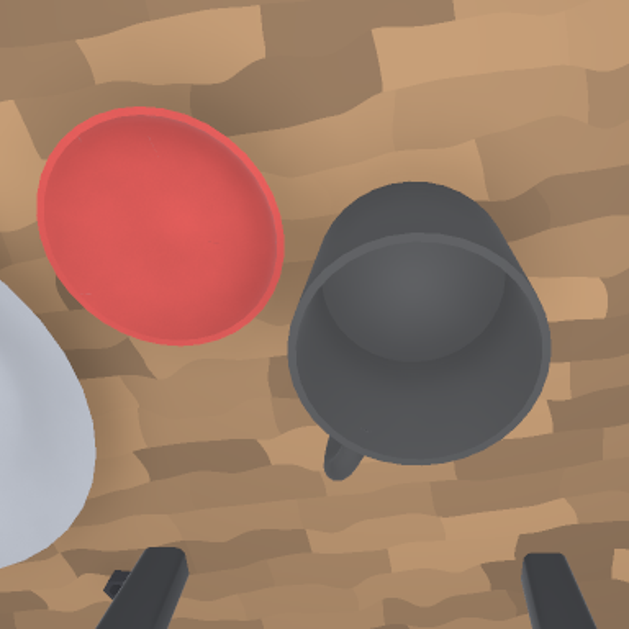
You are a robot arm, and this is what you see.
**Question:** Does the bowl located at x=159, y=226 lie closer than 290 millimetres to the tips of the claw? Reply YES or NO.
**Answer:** YES

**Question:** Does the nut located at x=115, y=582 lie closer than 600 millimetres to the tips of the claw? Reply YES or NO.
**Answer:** YES

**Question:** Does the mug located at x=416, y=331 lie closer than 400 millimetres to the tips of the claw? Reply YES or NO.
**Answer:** YES

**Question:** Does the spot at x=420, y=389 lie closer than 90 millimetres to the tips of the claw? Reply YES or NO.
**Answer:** NO

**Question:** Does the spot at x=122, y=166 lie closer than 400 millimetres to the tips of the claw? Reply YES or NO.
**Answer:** YES

